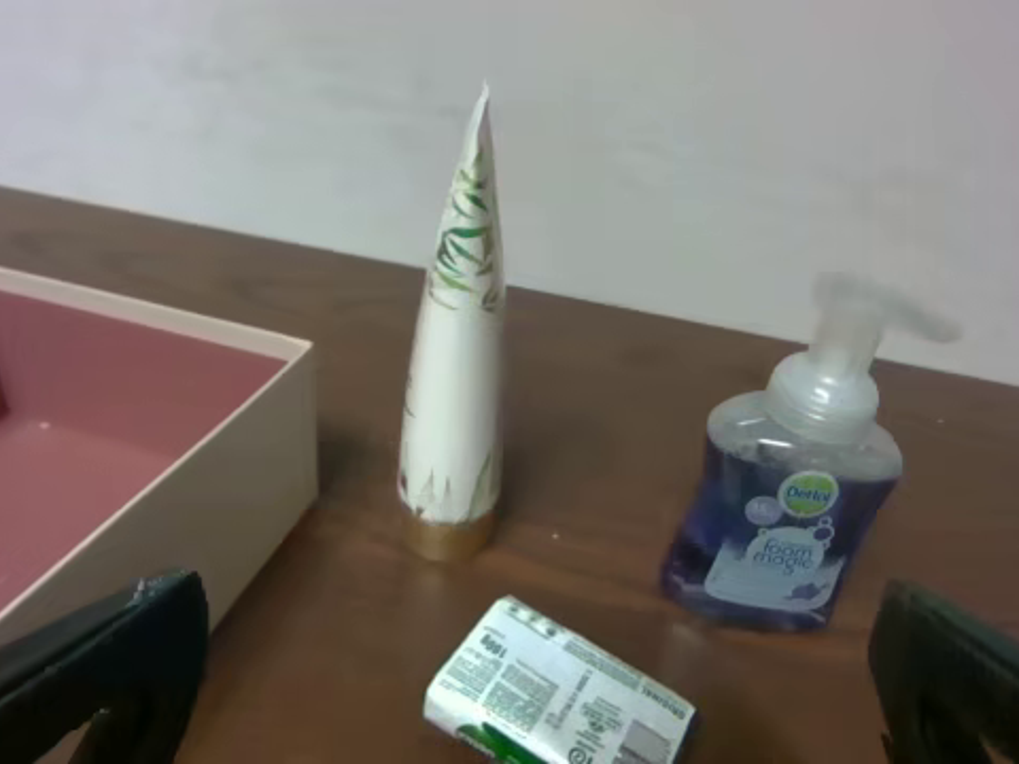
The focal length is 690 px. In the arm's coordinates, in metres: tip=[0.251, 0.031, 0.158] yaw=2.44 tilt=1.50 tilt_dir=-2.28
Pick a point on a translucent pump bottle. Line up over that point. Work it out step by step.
Translucent pump bottle: at (803, 457)
Spot straight below the gripper: below the image
Offset right in the image ≈ 0.111 m
Offset up in the image ≈ 0.154 m
Image right, in the arm's axes = (cos(yaw), sin(yaw)) = (cos(2.44), sin(2.44)) = (-0.764, 0.645)
Image up, in the arm's axes = (-sin(yaw), cos(yaw)) = (-0.645, -0.764)
Move = offset right * image right + offset up * image up = 0.111 * (-0.764, 0.645) + 0.154 * (-0.645, -0.764) = (-0.184, -0.046) m
Goal = tip + move = (0.251, 0.031) + (-0.184, -0.046) = (0.067, -0.015) m
Length of the move = sqrt((-0.184)^2 + (-0.046)^2) = 0.190 m
Lined up before moving (within 0.02 m)? 0.190 >= 0.02, so no
